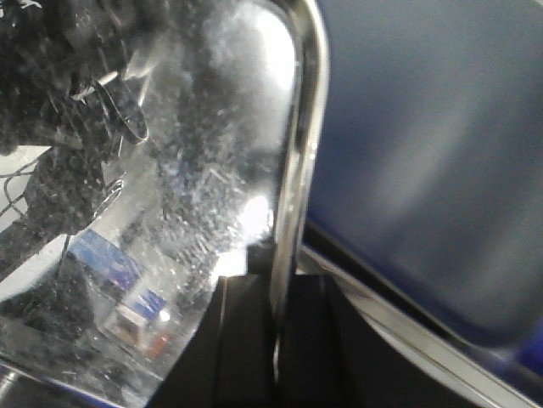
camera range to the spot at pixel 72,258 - 16.2 centimetres
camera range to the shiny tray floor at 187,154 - 13.9 centimetres
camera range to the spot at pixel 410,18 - 28.1 centimetres
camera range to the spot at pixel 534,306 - 26.0 centimetres
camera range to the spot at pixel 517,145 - 26.8 centimetres
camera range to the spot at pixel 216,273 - 14.3 centimetres
